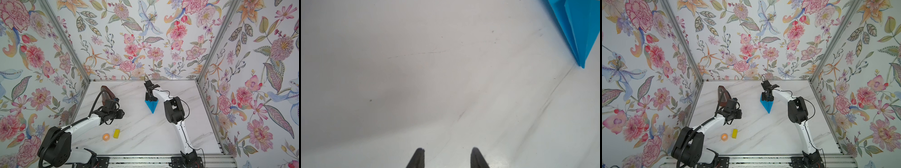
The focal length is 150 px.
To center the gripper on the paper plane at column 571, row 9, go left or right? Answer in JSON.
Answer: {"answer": "right"}
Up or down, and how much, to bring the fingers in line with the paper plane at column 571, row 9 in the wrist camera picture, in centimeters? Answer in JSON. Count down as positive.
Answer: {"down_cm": -6.4}
